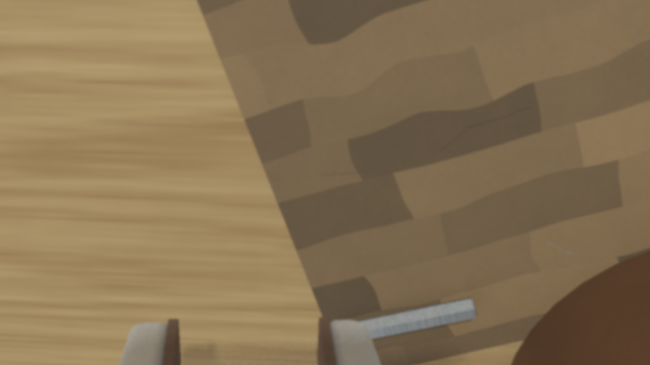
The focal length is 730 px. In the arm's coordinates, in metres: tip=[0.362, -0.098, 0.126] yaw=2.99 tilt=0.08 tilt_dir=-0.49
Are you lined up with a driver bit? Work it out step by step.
Driver bit: at (421, 318)
Where the gripper would land: (260, 230)
Gap right in the picture ≈ 0.041 m
Gap up in the picture ≈ -0.020 m
Picture right, in the arm's axes = (cos(yaw), sin(yaw)) = (cos(2.99), sin(2.99)) = (-0.989, 0.151)
Picture up, in the arm's axes = (-sin(yaw), cos(yaw)) = (-0.151, -0.989)
Move = gap right * picture right + gap up * picture up = 0.041 * (-0.989, 0.151) + (-0.020) * (-0.151, -0.989) = (-0.038, 0.026) m
Goal = tip + move = (0.362, -0.098) + (-0.038, 0.026) = (0.324, -0.072) m
Distance to move = sqrt((-0.038)^2 + 0.026^2) = 0.046 m
Lined up (within 0.02 m)? 0.046 >= 0.02, so no
